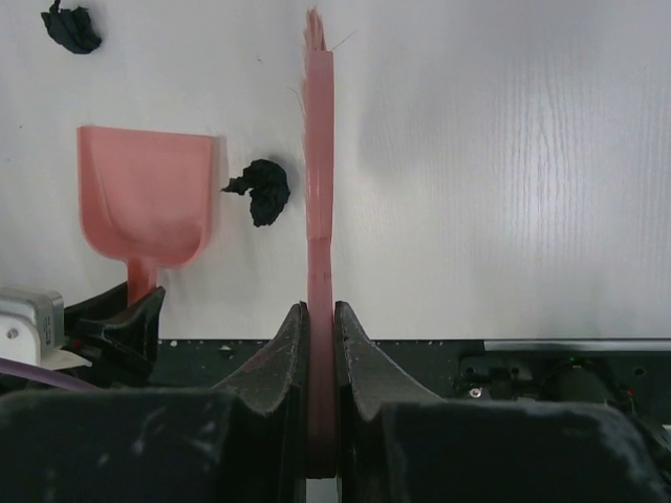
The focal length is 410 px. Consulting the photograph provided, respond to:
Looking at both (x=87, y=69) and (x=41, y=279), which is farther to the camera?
(x=41, y=279)

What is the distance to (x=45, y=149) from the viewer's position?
1.388 feet

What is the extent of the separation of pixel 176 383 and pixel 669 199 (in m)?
0.517

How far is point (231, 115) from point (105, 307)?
8.34 inches

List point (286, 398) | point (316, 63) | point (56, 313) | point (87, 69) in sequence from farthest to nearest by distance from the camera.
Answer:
point (87, 69), point (56, 313), point (316, 63), point (286, 398)

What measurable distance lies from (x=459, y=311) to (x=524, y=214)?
10.5 centimetres

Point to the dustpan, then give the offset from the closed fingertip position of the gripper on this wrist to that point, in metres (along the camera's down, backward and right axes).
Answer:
(147,194), offset (-0.080, -0.258, -0.184)

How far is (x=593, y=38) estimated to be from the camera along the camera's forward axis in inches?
11.40

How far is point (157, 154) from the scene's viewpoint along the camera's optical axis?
1.296 ft

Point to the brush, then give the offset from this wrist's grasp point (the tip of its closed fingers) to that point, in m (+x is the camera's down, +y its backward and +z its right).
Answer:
(320,210), offset (-0.036, -0.001, -0.002)

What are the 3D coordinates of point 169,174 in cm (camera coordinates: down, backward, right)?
(-7.8, -39.7, -16.1)

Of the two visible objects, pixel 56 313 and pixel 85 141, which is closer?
pixel 56 313

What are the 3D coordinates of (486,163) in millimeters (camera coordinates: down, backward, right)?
(-74, -333, 123)

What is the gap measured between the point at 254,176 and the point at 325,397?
0.936ft

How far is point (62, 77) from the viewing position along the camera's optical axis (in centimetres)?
39.2

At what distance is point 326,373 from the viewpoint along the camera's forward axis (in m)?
0.098

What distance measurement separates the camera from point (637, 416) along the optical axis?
27.7 centimetres

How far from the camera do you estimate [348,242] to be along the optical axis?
383 millimetres

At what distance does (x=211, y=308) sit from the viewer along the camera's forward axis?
0.443m
